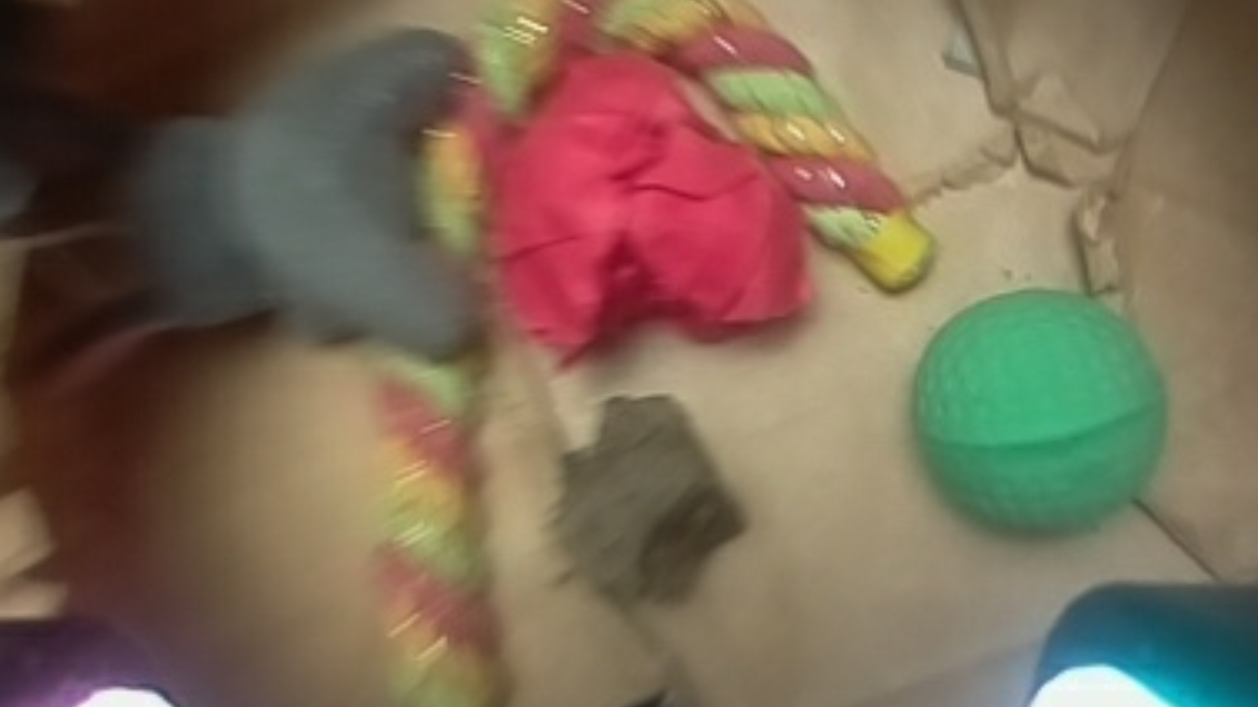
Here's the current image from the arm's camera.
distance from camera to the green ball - 16.8 cm
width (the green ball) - 3.8 cm
